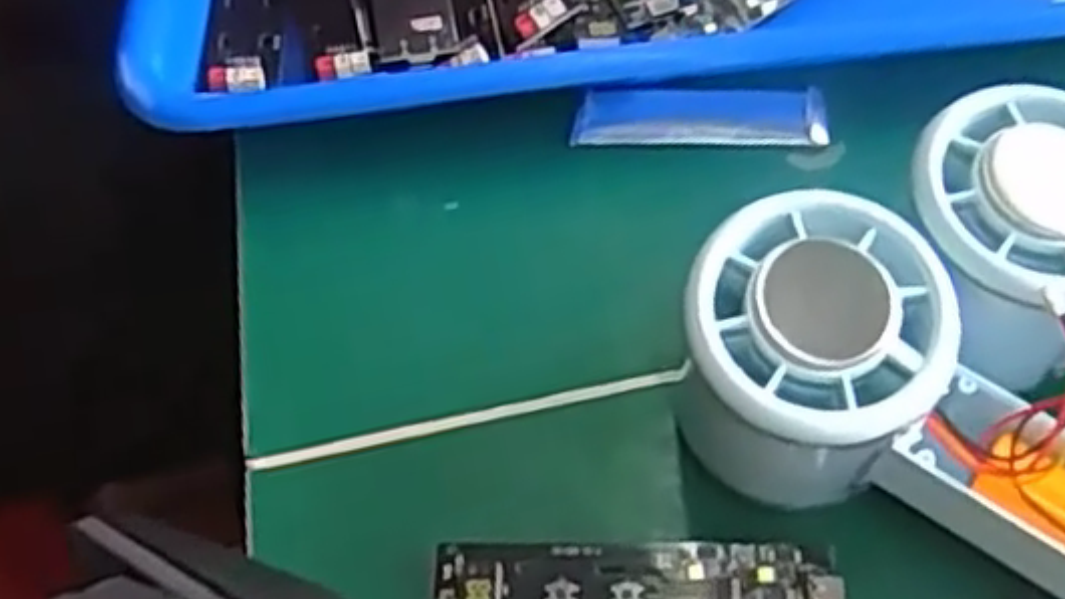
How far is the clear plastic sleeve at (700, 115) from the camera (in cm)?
36.3
